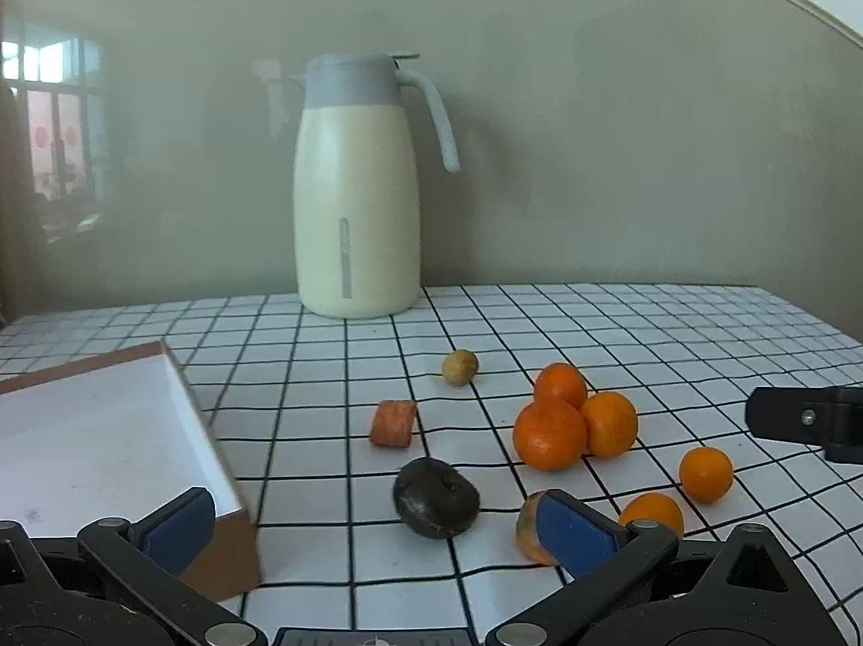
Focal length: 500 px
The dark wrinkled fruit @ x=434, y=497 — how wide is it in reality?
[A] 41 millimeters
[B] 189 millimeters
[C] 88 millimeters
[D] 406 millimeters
A

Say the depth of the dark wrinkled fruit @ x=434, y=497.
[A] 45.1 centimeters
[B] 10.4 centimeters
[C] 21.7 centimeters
C

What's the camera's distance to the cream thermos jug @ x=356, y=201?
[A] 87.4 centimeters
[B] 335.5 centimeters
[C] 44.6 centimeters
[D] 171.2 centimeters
C

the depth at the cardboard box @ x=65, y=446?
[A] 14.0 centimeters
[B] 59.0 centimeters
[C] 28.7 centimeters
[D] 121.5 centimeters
C

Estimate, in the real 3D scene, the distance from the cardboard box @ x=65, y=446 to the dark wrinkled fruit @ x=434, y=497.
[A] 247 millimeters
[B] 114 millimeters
A

